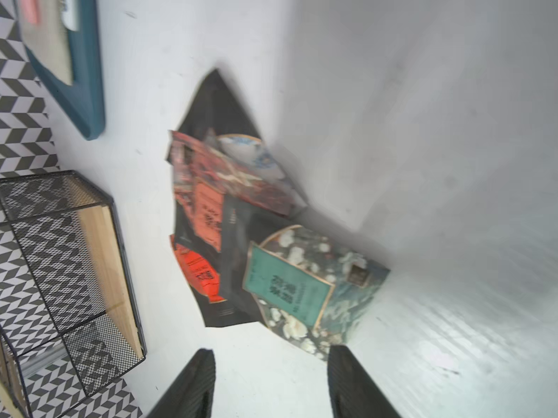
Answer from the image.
1. For alignment with the blue tray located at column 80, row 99, what lateral step should the arm take? Report lengths in m. Tell me briefly.
It comes to 0.193 m to the left.
2. On which side, left or right, of the fingers is the beige cloth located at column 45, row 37? Tell me briefly.
Confirmed: left.
3. If we only count the gripper's forward direction, how far is the blue tray from the fingertips? Report lengths in m. Tell me briefly.
Around 0.227 m to go.
4. vertical distance from gripper axis to the blue tray (gripper frame)? Report lengths in m. Tell me briefly.
Should be 0.083 m up.
